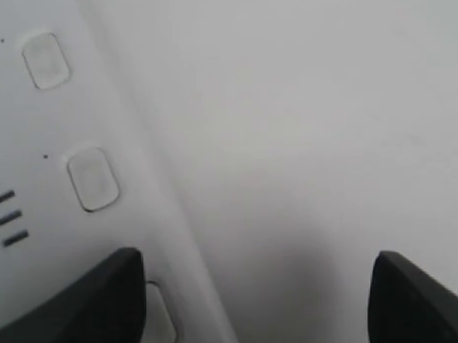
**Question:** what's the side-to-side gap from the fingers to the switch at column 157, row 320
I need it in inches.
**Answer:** 1.0 inches to the left.

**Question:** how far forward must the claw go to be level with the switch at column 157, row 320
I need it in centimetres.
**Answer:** 0.7 centimetres.

